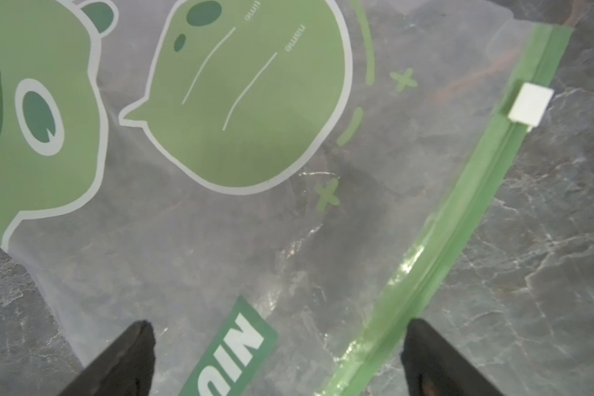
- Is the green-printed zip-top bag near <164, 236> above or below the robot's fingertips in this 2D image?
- above
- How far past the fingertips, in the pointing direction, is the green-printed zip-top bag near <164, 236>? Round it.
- 9 centimeters
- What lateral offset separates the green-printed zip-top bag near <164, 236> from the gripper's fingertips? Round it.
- 7 centimeters left
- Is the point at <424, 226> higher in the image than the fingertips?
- yes
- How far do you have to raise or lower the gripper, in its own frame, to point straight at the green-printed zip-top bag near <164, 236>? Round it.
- 4 centimeters down
